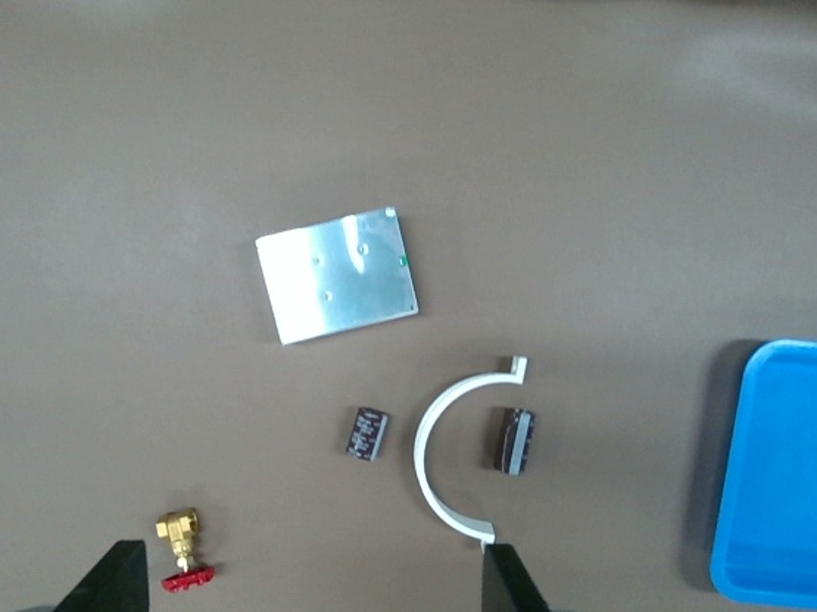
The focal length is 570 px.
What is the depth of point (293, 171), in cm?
55.2
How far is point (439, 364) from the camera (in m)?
0.570
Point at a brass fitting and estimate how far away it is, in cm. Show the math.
Position in the image: (177, 525)
Endpoints: (174, 513), (188, 568)
Apparent span = √((188 − 174)² + (568 − 513)²) = 57 px
Physical span ≈ 5.8 cm
Distance = focal length × physical span / apparent span = 570 × 5.8 / 57 = 58.0 cm
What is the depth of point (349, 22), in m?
0.540
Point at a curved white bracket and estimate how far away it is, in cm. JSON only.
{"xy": [474, 528], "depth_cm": 56.2}
